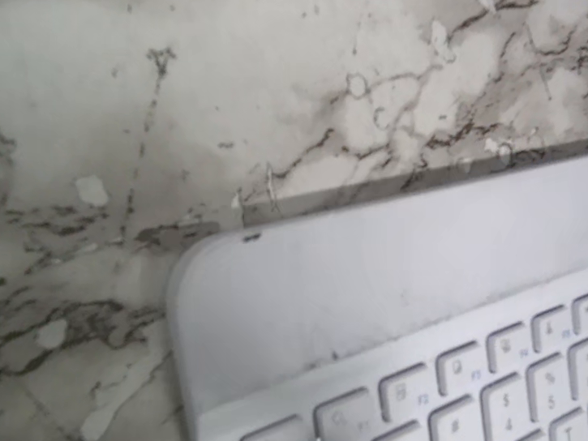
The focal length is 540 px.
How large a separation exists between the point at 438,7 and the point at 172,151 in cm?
7.1

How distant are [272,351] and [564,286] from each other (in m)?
0.087

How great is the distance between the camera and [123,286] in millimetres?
94

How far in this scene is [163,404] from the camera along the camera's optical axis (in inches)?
3.83

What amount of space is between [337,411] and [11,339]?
0.065 meters

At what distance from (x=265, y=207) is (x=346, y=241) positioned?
20 mm

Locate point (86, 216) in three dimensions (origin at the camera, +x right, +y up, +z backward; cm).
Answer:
(-3.5, 0.0, -9.1)

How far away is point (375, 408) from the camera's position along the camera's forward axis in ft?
0.391

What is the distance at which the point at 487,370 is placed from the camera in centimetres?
13.4

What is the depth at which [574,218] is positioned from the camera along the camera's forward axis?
14.8 centimetres

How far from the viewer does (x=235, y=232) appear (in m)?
0.104

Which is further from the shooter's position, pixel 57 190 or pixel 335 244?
pixel 335 244

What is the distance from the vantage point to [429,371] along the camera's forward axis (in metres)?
0.126

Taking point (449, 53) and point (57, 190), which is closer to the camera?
point (57, 190)

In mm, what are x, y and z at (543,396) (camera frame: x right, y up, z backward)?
(66, -44, -143)

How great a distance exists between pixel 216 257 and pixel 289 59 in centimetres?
3.9

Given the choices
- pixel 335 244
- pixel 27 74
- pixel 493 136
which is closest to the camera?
pixel 27 74

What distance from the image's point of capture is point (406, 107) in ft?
0.403

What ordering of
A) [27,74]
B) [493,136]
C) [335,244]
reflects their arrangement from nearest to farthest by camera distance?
[27,74]
[335,244]
[493,136]

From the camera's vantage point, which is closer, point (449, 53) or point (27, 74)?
point (27, 74)

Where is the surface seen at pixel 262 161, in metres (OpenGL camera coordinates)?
(-0.006, 0.010, -0.106)

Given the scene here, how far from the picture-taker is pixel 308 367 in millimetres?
111

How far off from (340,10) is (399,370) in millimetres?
75
